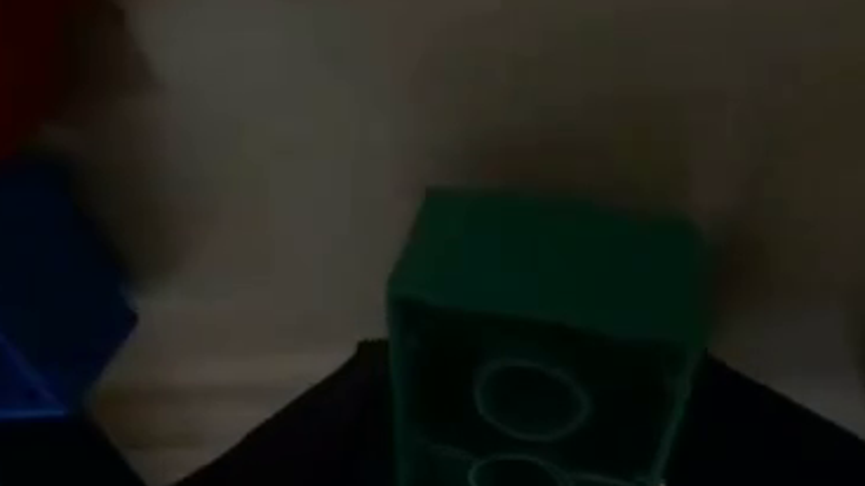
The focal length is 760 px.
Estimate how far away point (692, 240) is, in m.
0.086
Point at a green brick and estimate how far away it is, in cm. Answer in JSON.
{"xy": [548, 311], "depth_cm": 7.7}
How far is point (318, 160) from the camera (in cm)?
9.4
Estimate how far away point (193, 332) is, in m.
0.119
